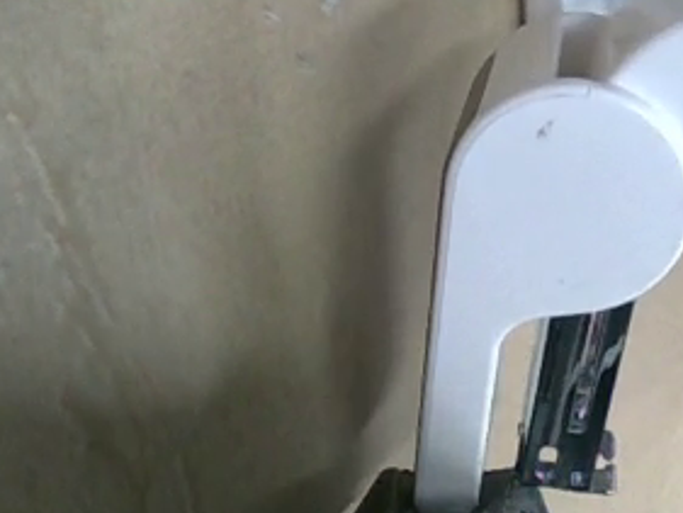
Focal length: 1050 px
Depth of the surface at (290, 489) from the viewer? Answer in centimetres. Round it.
~14 centimetres
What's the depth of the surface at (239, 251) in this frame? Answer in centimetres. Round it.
~13 centimetres
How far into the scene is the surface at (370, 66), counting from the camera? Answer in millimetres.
~136 millimetres
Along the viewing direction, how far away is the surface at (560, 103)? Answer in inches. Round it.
~4 inches
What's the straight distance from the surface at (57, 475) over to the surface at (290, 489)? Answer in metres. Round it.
~0.04 metres
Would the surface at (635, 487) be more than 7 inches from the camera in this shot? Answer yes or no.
yes
